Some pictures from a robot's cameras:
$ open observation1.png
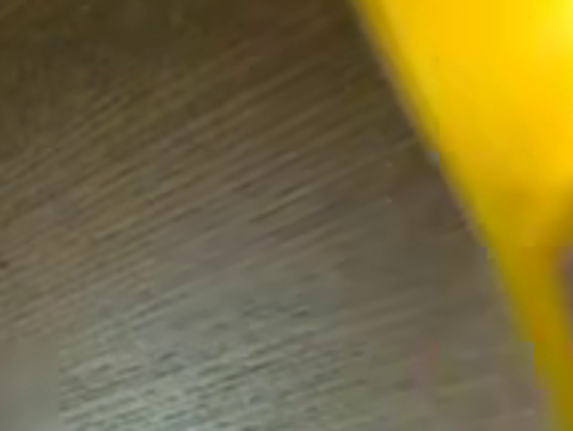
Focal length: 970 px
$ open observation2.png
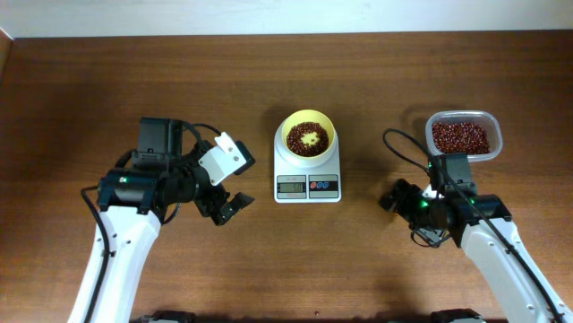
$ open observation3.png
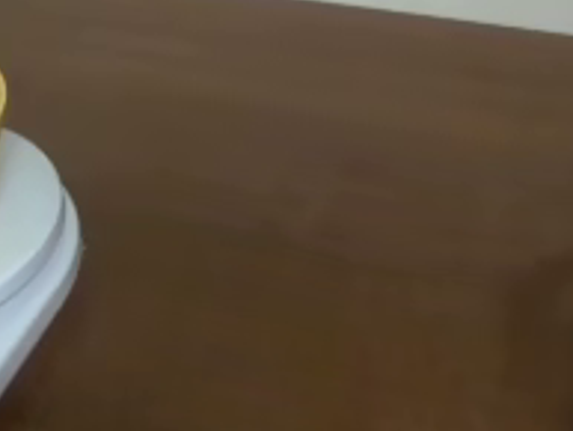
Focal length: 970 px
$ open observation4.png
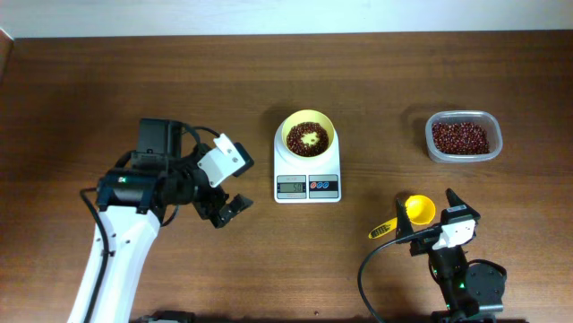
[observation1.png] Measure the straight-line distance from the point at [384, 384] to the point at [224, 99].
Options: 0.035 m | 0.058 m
0.058 m
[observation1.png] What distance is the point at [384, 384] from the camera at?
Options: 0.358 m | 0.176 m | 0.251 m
0.176 m
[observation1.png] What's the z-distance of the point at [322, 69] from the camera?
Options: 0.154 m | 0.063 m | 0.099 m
0.154 m
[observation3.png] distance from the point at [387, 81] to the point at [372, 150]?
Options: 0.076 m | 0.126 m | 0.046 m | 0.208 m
0.076 m
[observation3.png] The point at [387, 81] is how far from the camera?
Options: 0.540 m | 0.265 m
0.540 m
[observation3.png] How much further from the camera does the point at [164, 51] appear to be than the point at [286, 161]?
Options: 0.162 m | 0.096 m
0.096 m
